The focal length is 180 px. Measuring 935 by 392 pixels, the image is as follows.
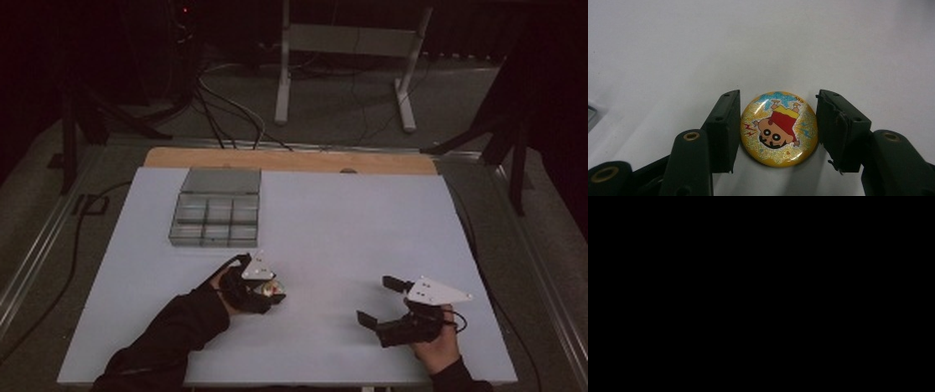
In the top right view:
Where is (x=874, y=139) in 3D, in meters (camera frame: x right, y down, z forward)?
(0.041, 0.015, 0.065)

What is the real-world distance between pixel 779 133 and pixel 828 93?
3.1 centimetres

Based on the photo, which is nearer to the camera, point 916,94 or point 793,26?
point 916,94

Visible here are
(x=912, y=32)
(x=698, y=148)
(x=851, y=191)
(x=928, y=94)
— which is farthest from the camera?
(x=912, y=32)

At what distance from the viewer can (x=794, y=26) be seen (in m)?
0.14

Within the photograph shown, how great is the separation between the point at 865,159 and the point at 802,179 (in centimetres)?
3.7

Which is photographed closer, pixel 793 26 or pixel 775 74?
pixel 775 74

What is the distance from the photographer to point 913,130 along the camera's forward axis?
0.346 feet

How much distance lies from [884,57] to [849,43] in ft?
0.08

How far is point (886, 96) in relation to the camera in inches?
4.55

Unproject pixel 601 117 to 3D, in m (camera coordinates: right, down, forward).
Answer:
(-0.101, 0.012, 0.114)

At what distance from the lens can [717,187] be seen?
0.09m

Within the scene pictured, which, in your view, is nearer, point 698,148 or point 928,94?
point 698,148

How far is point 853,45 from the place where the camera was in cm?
13.5

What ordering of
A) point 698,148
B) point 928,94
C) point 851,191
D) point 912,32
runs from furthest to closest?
1. point 912,32
2. point 928,94
3. point 851,191
4. point 698,148

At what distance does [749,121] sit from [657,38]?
0.11 metres

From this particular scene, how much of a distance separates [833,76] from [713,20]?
4.13 inches

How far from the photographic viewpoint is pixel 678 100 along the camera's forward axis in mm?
118

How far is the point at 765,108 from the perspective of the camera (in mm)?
93

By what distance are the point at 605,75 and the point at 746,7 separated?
0.12 metres

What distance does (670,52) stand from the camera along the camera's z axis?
0.14 m

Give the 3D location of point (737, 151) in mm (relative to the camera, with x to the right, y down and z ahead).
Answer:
(-12, 26, 90)

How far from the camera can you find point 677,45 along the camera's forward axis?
139 mm
